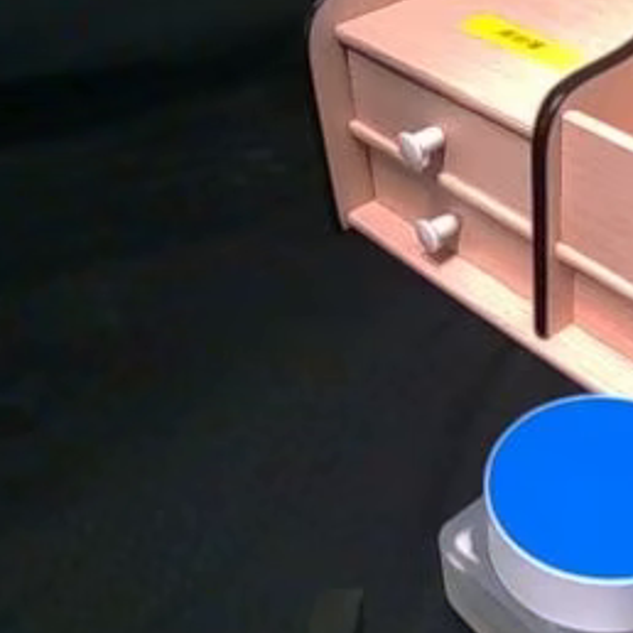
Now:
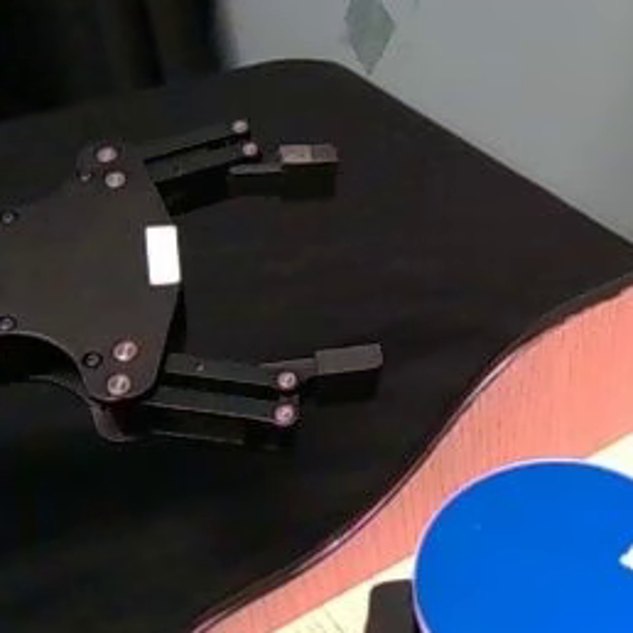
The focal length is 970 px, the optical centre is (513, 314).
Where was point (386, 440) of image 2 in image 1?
hidden
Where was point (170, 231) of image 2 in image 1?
out of view
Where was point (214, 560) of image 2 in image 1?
[288, 107]
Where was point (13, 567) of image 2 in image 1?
[134, 122]
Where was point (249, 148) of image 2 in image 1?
out of view
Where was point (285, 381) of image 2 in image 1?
out of view
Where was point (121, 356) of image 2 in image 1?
out of view
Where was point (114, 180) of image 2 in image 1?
out of view
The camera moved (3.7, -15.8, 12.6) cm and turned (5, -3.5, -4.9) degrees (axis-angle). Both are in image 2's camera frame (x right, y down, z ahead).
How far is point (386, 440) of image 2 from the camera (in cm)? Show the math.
Same point in image 1: hidden, so can't triangulate
Depth: about 40.9 cm
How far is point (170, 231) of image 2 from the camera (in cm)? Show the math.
Same point in image 1: out of view, so can't triangulate
Depth: about 27.4 cm
